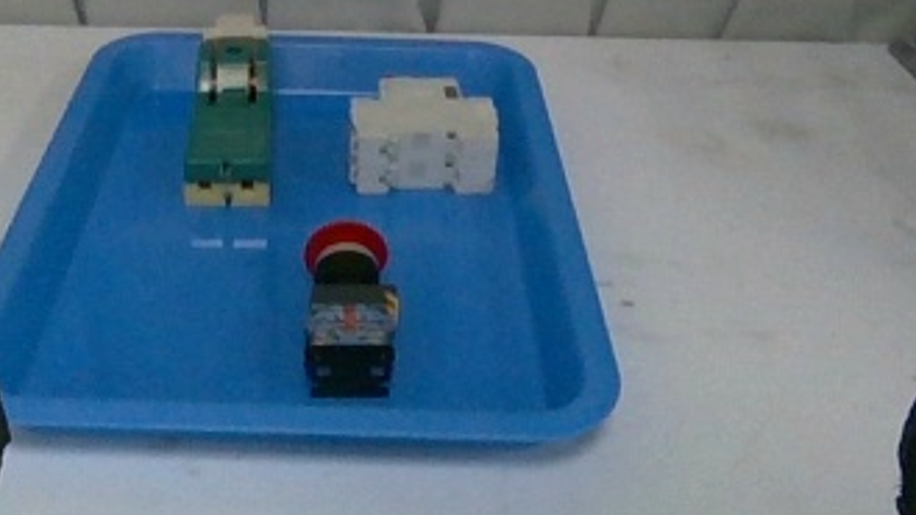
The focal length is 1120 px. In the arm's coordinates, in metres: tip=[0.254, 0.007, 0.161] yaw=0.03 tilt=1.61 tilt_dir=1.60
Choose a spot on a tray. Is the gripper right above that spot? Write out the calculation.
Tray: at (132, 310)
Going straight down, the gripper lands: below the picture
Error right in the picture: about -0.095 m
Error up in the picture: about 0.343 m
Picture right, in the arm's axes = (cos(yaw), sin(yaw)) = (cos(0.03), sin(0.03)) = (1.000, 0.030)
Picture up, in the arm's axes = (-sin(yaw), cos(yaw)) = (-0.030, 1.000)
Move = error right * picture right + error up * picture up = -0.095 * (1.000, 0.030) + 0.343 * (-0.030, 1.000) = (-0.105, 0.340) m
Target = tip + move = (0.254, 0.007) + (-0.105, 0.340) = (0.149, 0.347) m
Length of the move = sqrt((-0.105)^2 + 0.340^2) = 0.356 m
Lined up (within 0.02 m)? 0.356 >= 0.02, so no
